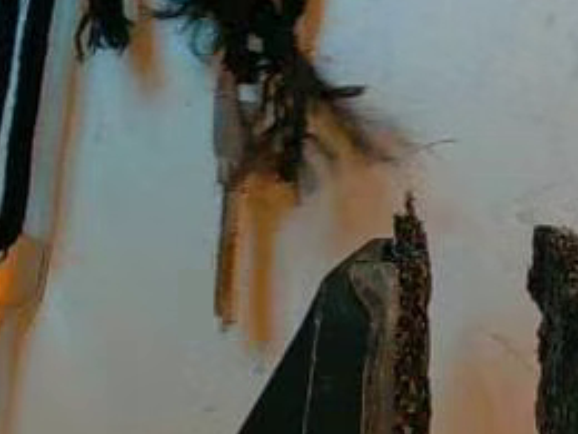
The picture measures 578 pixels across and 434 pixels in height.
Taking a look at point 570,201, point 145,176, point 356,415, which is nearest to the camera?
point 356,415

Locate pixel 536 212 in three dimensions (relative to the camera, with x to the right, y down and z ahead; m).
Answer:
(0.037, -0.001, 0.133)

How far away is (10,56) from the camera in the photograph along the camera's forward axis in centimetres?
16.5

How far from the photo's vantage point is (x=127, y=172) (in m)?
0.160

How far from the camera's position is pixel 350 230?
0.475 ft

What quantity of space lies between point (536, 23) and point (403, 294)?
0.192ft

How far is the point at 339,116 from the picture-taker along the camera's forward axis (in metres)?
0.142

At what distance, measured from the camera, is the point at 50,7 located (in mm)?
160

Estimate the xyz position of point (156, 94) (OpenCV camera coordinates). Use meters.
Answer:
(-0.022, -0.021, 0.155)

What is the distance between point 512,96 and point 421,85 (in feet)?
0.046

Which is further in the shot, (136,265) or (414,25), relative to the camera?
(136,265)

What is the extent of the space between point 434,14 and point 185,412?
82mm

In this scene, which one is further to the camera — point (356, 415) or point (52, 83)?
point (52, 83)

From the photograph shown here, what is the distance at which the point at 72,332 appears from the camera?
0.172 meters

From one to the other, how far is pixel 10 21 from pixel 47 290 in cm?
4.9

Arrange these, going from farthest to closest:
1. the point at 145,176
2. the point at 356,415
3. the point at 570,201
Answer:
the point at 145,176, the point at 570,201, the point at 356,415

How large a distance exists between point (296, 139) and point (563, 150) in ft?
0.139

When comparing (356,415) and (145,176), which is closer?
(356,415)

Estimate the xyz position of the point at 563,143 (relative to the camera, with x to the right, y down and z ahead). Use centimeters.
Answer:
(4.1, -1.1, 13.1)

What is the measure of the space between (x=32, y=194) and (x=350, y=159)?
0.203ft

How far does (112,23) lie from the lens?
0.156 meters

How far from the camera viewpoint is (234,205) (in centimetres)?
15.3

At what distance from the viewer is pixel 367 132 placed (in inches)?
5.56
